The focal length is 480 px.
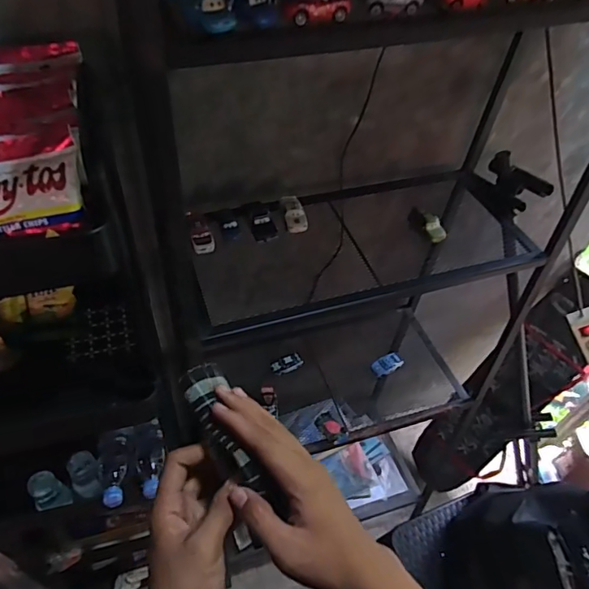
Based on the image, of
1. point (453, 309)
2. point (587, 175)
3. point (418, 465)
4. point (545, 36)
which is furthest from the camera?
point (418, 465)

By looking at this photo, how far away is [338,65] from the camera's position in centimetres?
69.9

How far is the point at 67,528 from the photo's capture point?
38.02 inches

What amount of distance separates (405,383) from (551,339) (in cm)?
40.6

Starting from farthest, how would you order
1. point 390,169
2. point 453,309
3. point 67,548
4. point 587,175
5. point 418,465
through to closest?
point 418,465 → point 453,309 → point 67,548 → point 390,169 → point 587,175

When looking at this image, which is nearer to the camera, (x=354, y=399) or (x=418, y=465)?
(x=354, y=399)

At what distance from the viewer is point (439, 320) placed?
132.3 centimetres

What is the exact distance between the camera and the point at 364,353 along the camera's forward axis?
133.6 cm

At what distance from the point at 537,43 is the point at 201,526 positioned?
0.78m

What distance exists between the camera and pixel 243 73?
0.66 m

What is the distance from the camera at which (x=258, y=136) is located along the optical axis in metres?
0.74

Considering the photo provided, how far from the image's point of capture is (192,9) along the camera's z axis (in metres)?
0.38

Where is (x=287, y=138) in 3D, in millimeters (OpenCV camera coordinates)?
(-13, -241, 757)

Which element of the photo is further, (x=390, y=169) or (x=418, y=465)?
(x=418, y=465)

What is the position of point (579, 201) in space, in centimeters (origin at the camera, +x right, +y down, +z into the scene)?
(38.1, -12.3, 67.9)

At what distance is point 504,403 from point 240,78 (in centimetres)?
113.7

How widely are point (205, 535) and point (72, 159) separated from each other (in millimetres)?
330

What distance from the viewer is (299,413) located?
1.30 meters

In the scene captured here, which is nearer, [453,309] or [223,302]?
[223,302]

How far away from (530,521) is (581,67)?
29.23 inches

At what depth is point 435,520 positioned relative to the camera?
101.4cm

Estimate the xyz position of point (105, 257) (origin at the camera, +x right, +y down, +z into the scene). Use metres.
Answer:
(-0.188, -0.037, 0.467)

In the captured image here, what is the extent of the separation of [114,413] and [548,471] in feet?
4.24
